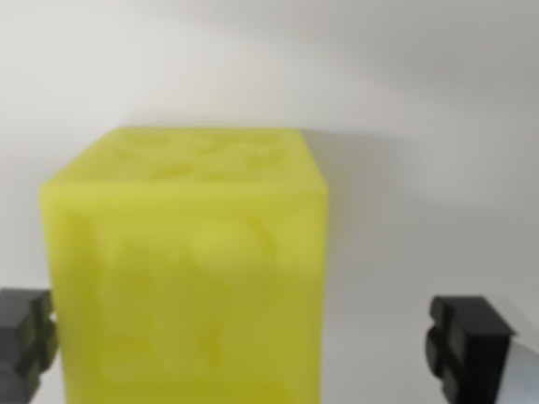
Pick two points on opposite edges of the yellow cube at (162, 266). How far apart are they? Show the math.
Actual size ≈ 5.4 cm
Endpoints: (51, 266), (323, 266)
Size in the image = 323 - 51 = 272 px
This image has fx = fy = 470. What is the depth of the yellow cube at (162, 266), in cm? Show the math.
Depth = focal length * actual size / size in the image = 470 * 5.4 / 272 = 9.3 cm
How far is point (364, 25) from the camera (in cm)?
13.0
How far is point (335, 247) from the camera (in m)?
0.15
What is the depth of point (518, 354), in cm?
8.7
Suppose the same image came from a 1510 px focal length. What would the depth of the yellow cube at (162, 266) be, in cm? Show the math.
Depth = focal length * actual size / size in the image = 1510 * 5.4 / 272 = 30.0 cm
